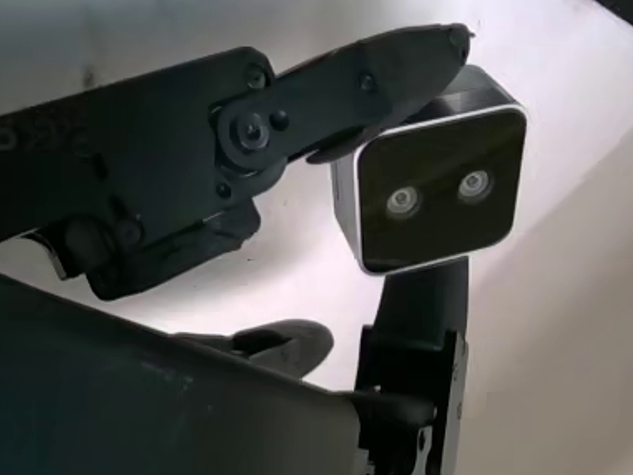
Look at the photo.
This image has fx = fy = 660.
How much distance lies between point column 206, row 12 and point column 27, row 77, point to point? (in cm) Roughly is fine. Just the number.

3

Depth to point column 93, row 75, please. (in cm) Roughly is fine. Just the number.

11

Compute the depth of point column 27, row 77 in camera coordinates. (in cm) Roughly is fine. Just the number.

10

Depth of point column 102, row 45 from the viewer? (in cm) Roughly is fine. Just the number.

11

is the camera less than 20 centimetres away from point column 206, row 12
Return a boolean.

True

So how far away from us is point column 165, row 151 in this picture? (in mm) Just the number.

84

